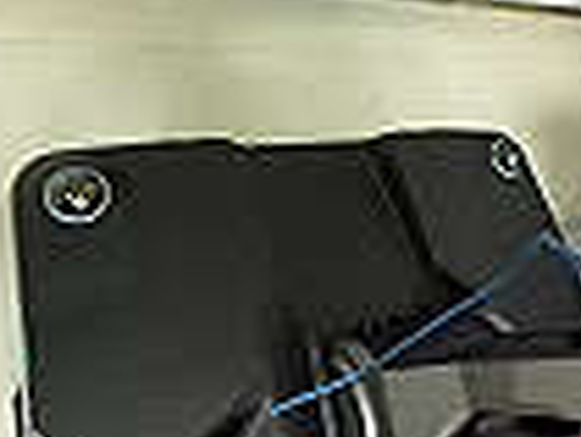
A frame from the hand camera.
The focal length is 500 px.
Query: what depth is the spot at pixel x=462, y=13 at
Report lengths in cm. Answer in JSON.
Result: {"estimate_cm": 116.1}
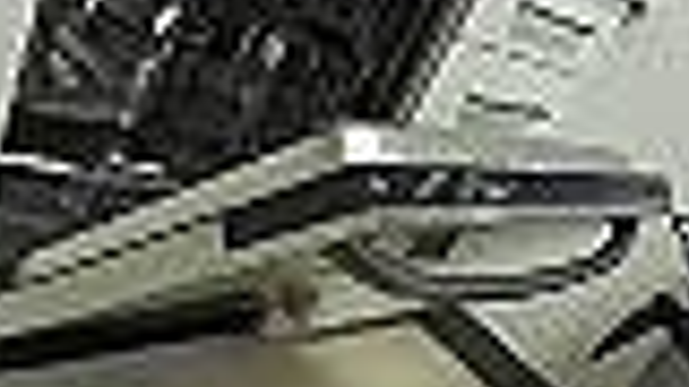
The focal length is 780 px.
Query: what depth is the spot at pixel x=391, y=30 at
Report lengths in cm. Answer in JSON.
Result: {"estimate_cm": 124.1}
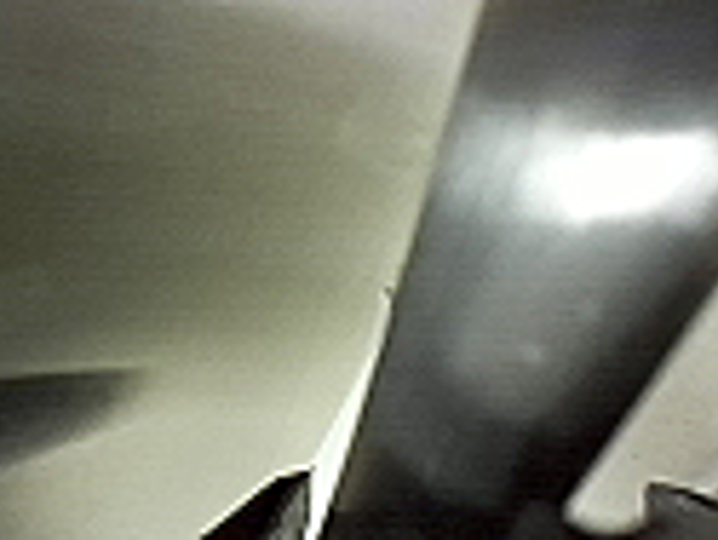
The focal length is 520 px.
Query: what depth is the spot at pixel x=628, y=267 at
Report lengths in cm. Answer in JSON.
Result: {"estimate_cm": 6.3}
